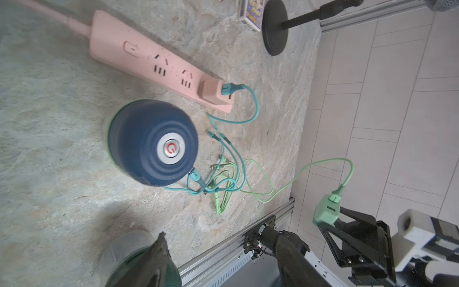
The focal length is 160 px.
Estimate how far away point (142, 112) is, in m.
0.142
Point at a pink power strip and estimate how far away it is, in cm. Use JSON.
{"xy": [139, 56], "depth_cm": 19.4}
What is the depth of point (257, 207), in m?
0.546
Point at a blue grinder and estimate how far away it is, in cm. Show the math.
Pixel: (152, 142)
Edge pixels: (131, 176), (175, 106)
Size in pixels = √((175 − 131)² + (176 − 106)²) = 83 px
Real size ≈ 7.3 cm
Distance from the camera = focal length × real size / size in pixels = 160 × 7.3 / 83 = 14.1 cm
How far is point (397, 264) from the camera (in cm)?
24.1
